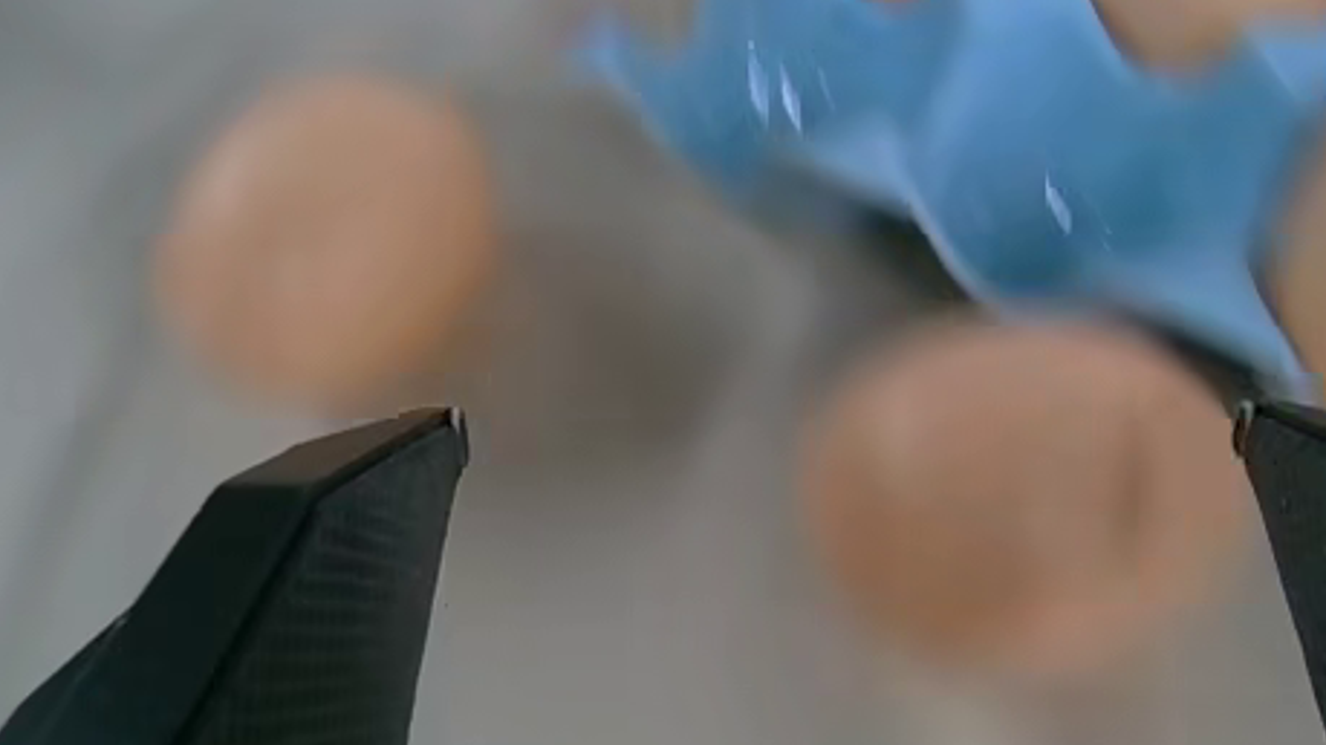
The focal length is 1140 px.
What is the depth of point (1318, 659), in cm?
8.9
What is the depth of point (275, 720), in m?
0.064
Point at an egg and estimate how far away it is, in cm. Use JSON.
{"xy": [325, 258], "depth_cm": 14.9}
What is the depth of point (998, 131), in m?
0.174
